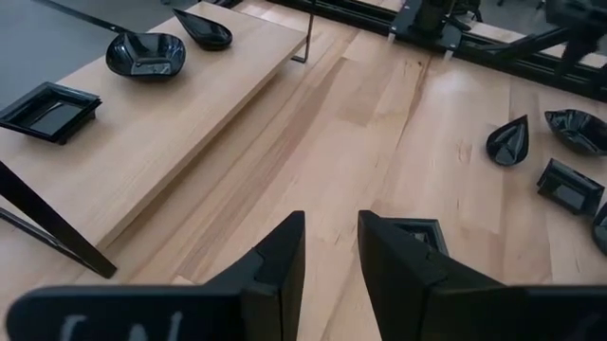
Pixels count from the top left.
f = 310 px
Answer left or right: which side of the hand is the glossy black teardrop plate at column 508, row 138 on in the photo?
right
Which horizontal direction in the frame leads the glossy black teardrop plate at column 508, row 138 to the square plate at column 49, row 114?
left
